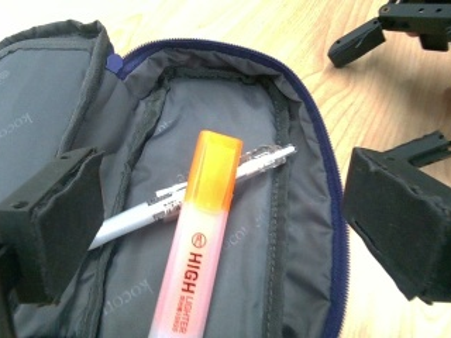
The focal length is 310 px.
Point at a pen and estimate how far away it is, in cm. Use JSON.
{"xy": [267, 157], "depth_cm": 18.1}
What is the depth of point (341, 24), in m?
0.281
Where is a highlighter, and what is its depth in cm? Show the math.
Location: (192, 261)
Endpoints: (175, 233), (222, 244)
Size in pixels = sqrt((222 - 175)^2 + (244 - 233)^2) = 48 px
Actual size ≈ 2.4 cm
Depth = focal length * actual size / size in pixels = 310 * 2.4 / 48 = 15.5 cm
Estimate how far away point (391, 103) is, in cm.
24.4
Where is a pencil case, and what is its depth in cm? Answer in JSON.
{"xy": [55, 96], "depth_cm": 17.8}
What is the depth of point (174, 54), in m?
0.205
